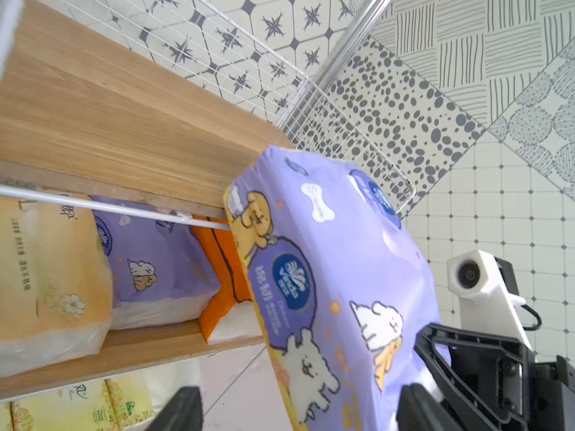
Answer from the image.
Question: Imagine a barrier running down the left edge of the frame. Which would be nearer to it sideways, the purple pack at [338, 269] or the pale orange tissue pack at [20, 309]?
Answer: the pale orange tissue pack

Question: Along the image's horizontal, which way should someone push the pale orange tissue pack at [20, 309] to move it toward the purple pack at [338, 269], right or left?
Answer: right

